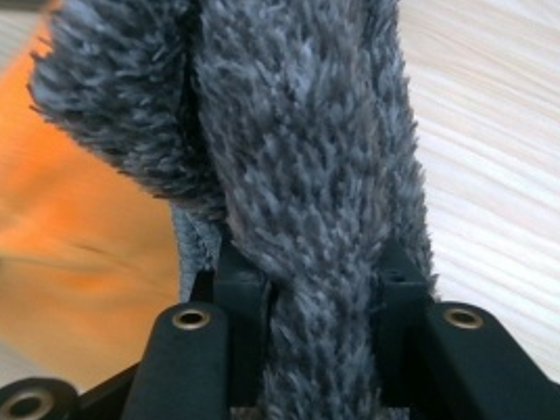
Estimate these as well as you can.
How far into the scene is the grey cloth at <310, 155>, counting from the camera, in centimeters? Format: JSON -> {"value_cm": 7.3}
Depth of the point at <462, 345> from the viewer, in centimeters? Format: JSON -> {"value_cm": 6.6}
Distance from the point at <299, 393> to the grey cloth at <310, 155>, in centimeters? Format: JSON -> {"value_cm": 4.0}
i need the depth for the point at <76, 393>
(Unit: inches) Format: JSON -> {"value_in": 2.3}
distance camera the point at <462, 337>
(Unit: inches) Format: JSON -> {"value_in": 2.7}
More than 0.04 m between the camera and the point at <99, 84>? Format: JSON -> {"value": true}
